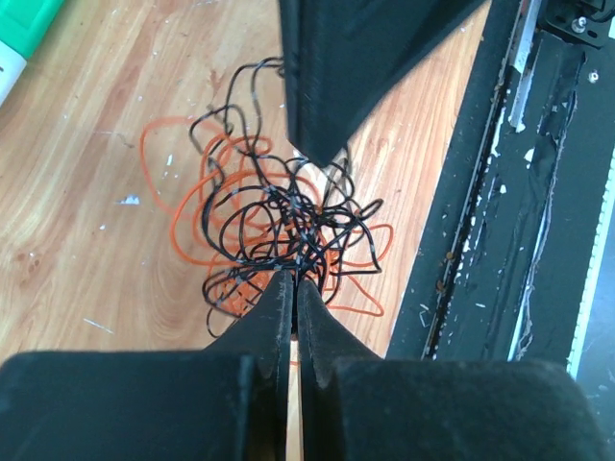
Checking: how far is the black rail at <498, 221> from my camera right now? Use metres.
0.364 m
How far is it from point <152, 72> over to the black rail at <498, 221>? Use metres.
0.313 m
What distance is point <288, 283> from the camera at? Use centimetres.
13.5 cm
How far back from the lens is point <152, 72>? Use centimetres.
32.3 cm
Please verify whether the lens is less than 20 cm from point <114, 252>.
no
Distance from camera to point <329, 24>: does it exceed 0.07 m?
yes
